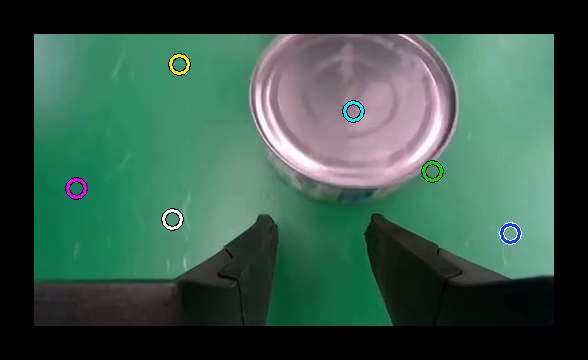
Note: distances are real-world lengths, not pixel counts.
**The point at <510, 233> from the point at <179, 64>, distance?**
20 cm

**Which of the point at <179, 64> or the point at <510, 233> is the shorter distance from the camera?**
The point at <510, 233>

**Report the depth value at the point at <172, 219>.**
12 cm

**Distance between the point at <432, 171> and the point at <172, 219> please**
13 cm

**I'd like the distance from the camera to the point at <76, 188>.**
13 cm

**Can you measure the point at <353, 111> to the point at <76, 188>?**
14 cm

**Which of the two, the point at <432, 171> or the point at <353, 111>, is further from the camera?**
The point at <432, 171>

